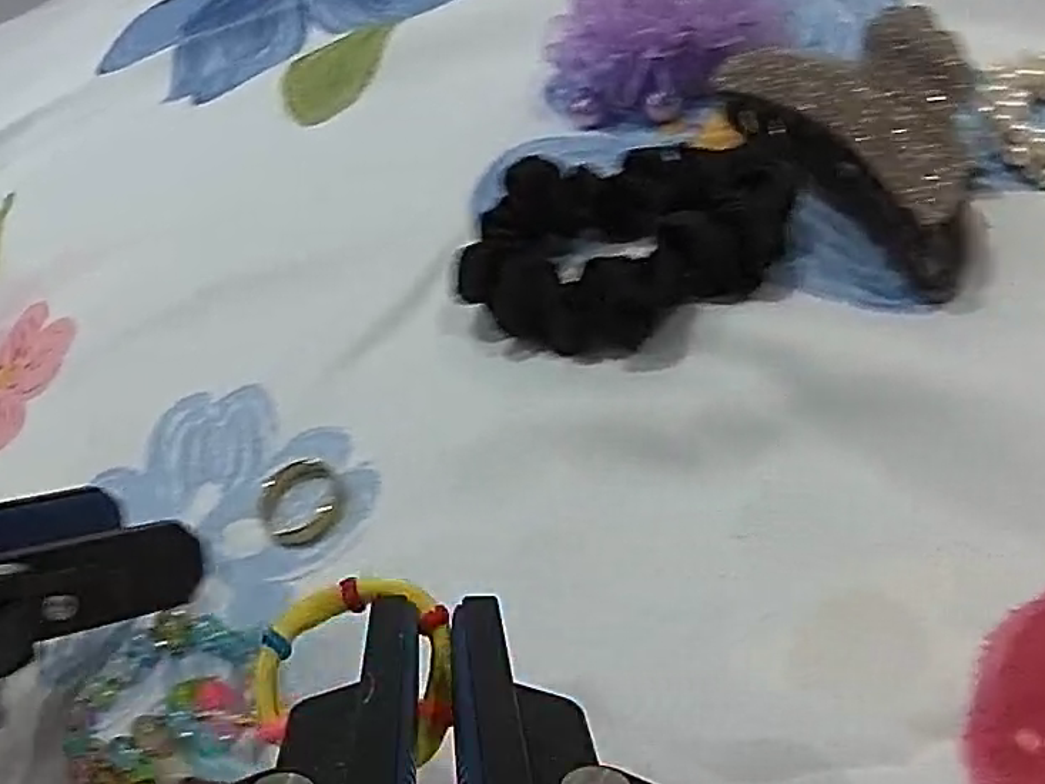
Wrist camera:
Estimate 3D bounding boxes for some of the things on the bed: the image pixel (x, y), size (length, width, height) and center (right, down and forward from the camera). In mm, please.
1. black scrunchie: [716, 223], [88, 50, 24], [28, -36, 216] mm

